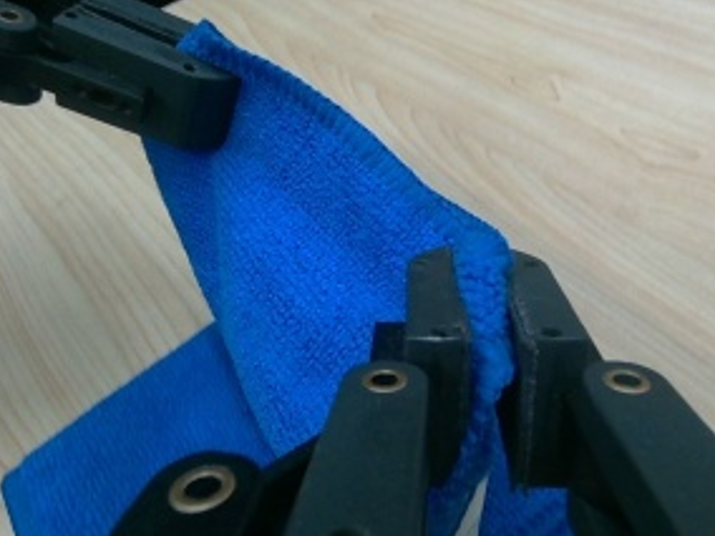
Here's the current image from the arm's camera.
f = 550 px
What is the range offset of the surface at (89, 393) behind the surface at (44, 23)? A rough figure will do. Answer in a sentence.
How much farther the surface at (89, 393) is than the surface at (44, 23) from the camera: 8 cm.
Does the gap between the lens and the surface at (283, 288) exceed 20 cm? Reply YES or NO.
NO
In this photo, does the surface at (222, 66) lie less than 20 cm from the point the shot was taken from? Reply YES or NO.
YES
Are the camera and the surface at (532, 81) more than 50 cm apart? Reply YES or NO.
NO
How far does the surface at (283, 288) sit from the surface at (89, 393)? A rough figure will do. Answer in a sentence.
The vector from the surface at (89, 393) to the surface at (283, 288) has a length of 14 cm.
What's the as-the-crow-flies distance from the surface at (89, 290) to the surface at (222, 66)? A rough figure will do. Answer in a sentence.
The segment joining the surface at (89, 290) and the surface at (222, 66) has a length of 16 cm.
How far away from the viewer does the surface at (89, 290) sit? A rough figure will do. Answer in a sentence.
The camera depth at the surface at (89, 290) is 26 cm.
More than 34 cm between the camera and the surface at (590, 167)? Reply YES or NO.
NO
